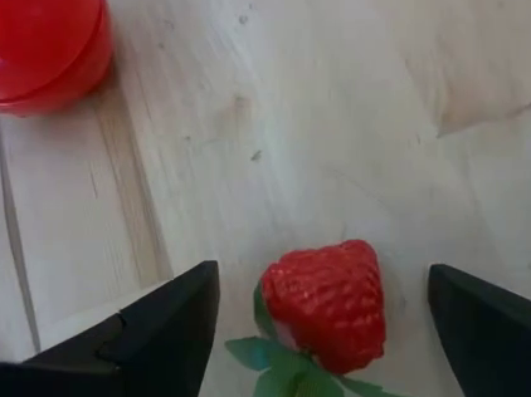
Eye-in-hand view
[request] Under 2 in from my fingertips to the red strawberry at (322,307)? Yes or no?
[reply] yes
